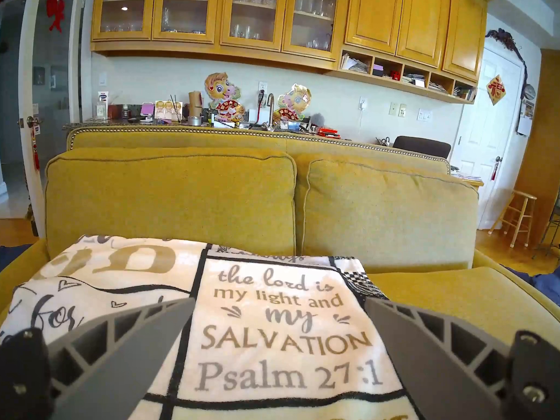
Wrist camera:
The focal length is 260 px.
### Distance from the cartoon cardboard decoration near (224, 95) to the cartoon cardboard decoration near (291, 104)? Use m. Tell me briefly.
roughly 0.555 metres

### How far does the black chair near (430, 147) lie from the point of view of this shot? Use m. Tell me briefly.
1.622 metres or so.

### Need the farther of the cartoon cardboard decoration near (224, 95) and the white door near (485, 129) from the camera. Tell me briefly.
the white door

